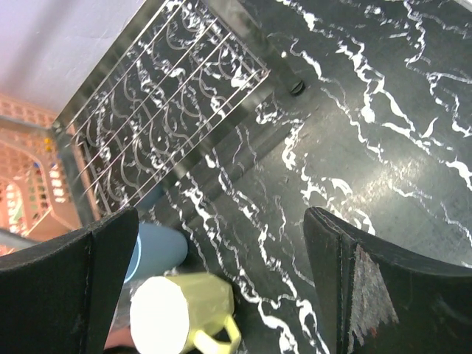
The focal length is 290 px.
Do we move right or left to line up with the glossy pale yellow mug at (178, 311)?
left
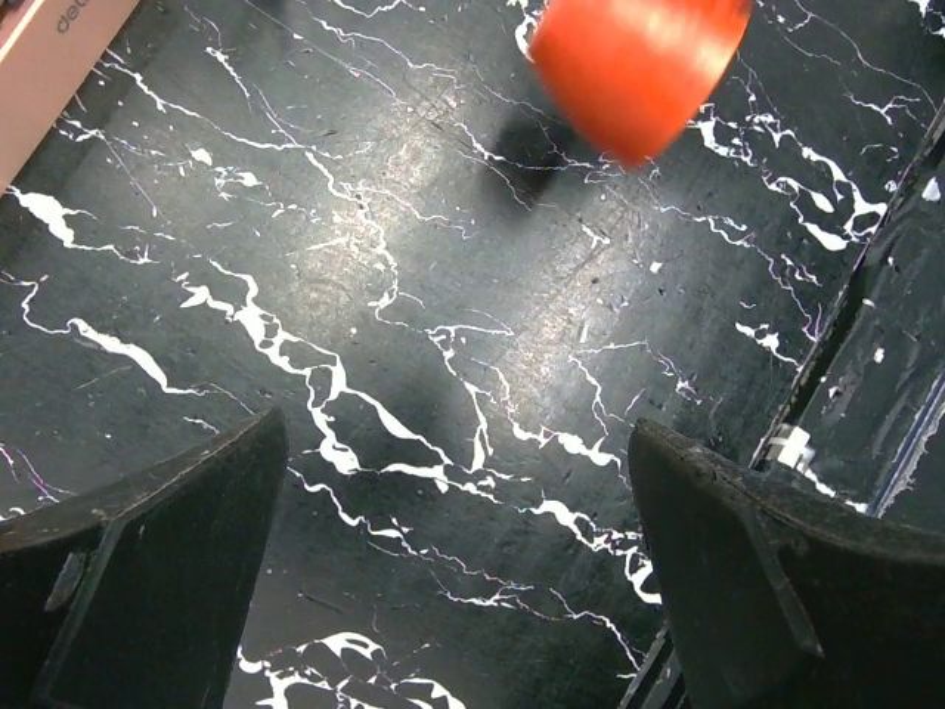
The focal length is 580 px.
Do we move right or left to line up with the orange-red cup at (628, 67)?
right
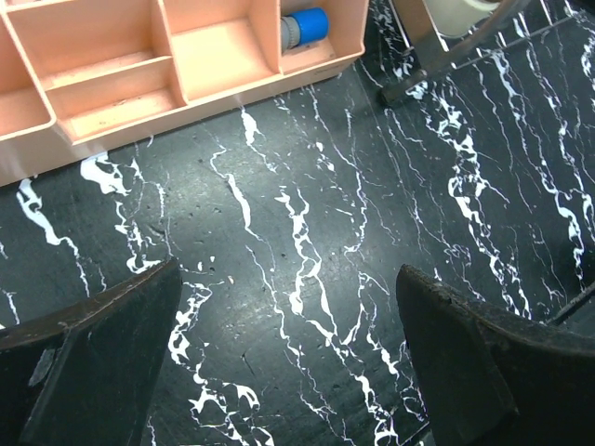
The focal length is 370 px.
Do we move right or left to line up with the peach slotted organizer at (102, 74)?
left
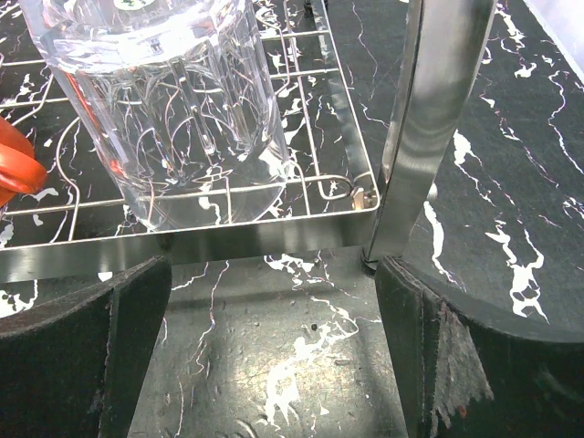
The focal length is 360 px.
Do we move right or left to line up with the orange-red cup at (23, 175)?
left
